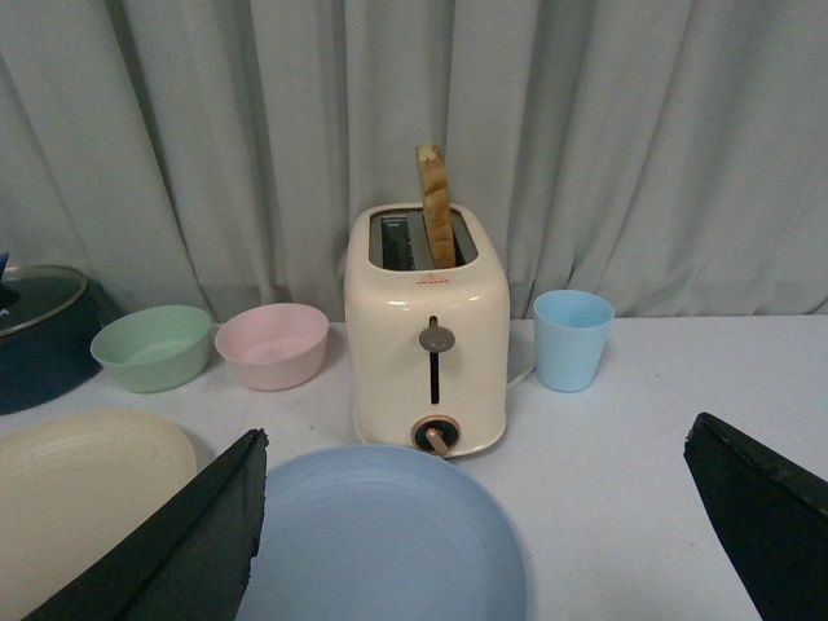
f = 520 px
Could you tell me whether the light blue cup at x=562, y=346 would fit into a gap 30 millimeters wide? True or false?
False.
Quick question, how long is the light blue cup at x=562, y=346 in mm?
103
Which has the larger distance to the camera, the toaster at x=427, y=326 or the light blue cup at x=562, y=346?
light blue cup
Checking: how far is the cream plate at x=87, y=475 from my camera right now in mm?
427
